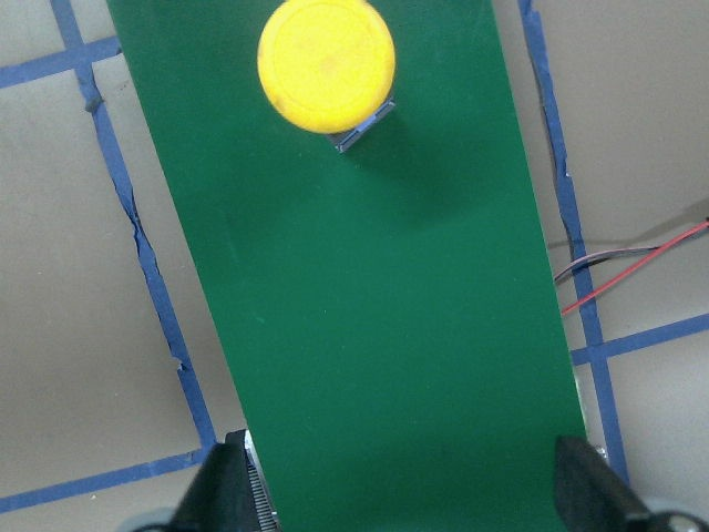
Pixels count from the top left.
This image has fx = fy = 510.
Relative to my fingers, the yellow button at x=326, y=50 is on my left.
